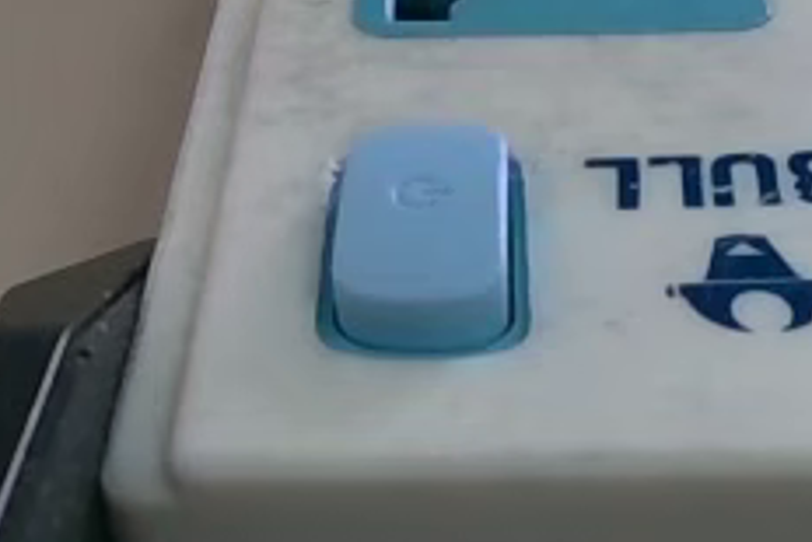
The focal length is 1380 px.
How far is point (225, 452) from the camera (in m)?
0.076
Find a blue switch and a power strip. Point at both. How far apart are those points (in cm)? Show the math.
Blue switch: at (418, 284), depth ~ 8.1 cm
Power strip: at (596, 372), depth ~ 7.9 cm
Difference across the image ~ 1.1 cm
Depth difference = 8.1 - 7.9 = 0.2 cm
Straight-line distance = sqrt(difference across the image**2 + depth difference**2) = sqrt(1.1**2 + 0.2**2) = 1.1 cm
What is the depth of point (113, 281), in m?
0.090
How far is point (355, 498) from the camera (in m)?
0.076
